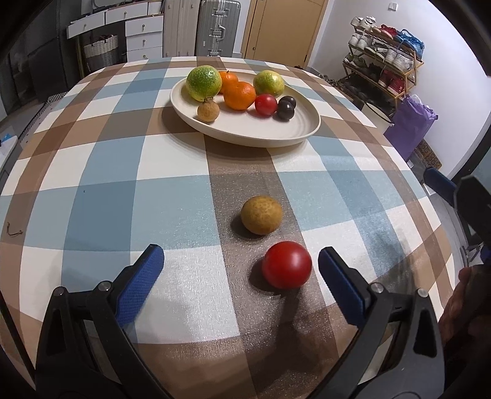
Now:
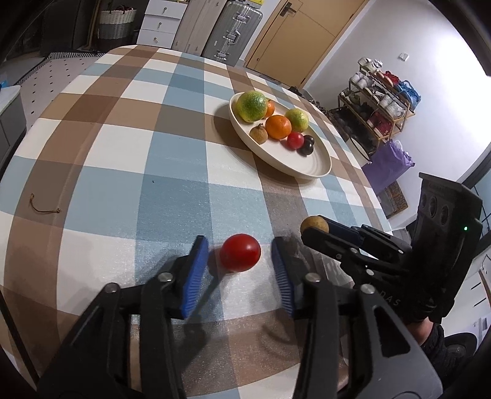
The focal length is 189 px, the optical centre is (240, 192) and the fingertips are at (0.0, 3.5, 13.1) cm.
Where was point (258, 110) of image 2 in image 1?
[206, 83]
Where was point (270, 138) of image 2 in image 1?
[233, 111]
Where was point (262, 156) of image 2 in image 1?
[211, 134]
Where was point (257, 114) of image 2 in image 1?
[207, 89]
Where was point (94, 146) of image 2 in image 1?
[48, 171]
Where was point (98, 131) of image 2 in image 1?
[53, 157]
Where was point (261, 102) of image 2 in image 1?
[208, 74]
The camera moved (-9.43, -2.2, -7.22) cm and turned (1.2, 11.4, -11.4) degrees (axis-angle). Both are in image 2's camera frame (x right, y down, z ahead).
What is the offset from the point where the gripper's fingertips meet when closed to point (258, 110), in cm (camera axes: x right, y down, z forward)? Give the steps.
Same point in image 1: (206, 83)
Lens distortion: significant, but it mostly cancels in the depth
Corrected for the turn = (206, 83) rotated by (-1.2, -11.4, 11.4) degrees = (189, 75)
Parallax in x = 189 - 258 = -69 px
Pixels from centre = 189 - 240 = -51 px
Depth = (focal length * move right - pixels from centre * move ahead) / parallax = (189 * (-9.43) - (-51) * (-7.22)) / (-69) = (-1782.27 - 368.22) / (-69) = -2150.49 / (-69) = 31.2 cm
Right of the camera ~ 3.2 cm
Down from the camera ~ -14.6 cm
From the fingertips = (right, down, depth) - fingertips = (3.2, -14.6, 31.2) - (0.0, 3.5, 13.1) = (3.2, -18.1, 18.1) cm
Between the fingers? no
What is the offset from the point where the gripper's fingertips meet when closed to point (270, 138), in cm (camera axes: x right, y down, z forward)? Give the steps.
Same point in image 1: (233, 111)
Lens distortion: small
Corrected for the turn = (233, 111) rotated by (-1.2, -11.4, 11.4) degrees = (211, 111)
Parallax in x = 211 - 270 = -59 px
Pixels from centre = 211 - 240 = -29 px
Depth = (focal length * move right - pixels from centre * move ahead) / parallax = (189 * (-9.43) - (-29) * (-7.22)) / (-59) = (-1782.27 - 209.38) / (-59) = -1991.65 / (-59) = 33.8 cm
Right of the camera ~ 5.6 cm
Down from the camera ~ -10.0 cm
From the fingertips = (right, down, depth) - fingertips = (5.6, -10.0, 33.8) - (0.0, 3.5, 13.1) = (5.6, -13.5, 20.7) cm
Between the fingers? no
